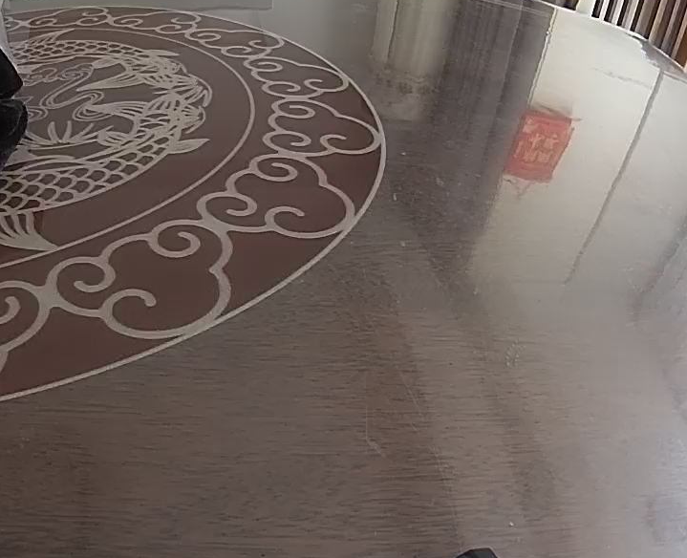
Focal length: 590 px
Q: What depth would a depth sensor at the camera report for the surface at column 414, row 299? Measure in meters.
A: 0.176
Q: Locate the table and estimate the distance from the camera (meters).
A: column 375, row 349, 0.158 metres
